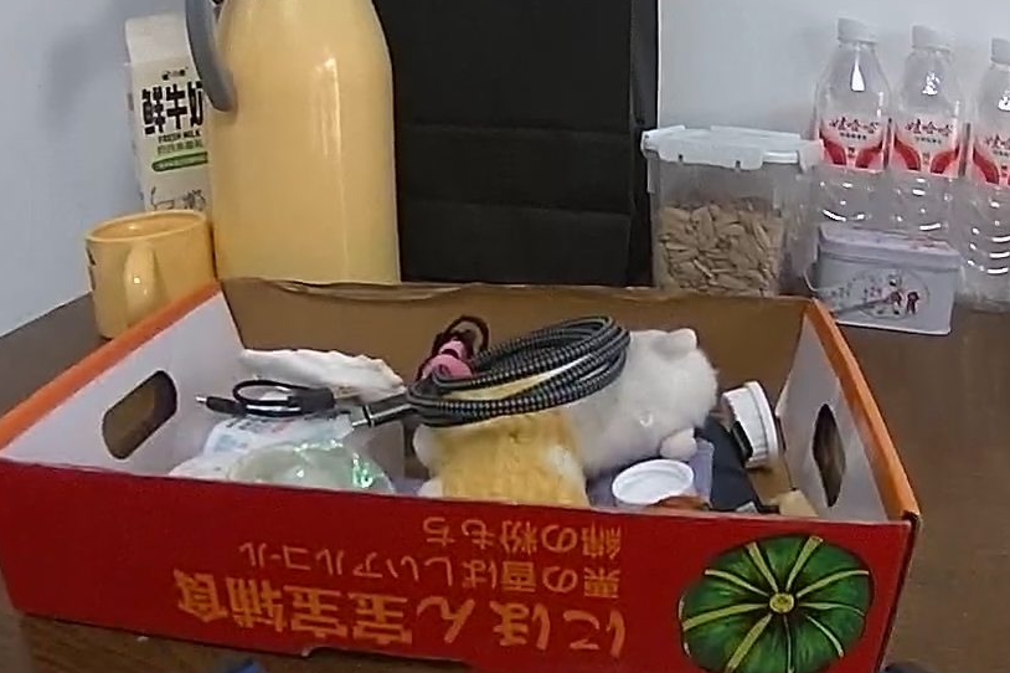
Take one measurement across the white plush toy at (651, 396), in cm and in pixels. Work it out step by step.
Physical span ≈ 6.2 cm
Opposite edges: (565, 410), (717, 386)
Span in the image = √((717 − 565)² + (410 − 386)²) = 154 px
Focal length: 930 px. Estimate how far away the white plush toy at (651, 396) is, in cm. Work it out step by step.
Depth = focal length × physical span ÷ span in the image = 930 × 6.2 ÷ 154 = 37.4 cm
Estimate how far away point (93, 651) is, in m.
0.304
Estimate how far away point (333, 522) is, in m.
0.274
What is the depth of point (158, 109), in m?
0.666
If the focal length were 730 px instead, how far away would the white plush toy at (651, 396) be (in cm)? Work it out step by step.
Depth = focal length × physical span ÷ span in the image = 730 × 6.2 ÷ 154 = 29.4 cm
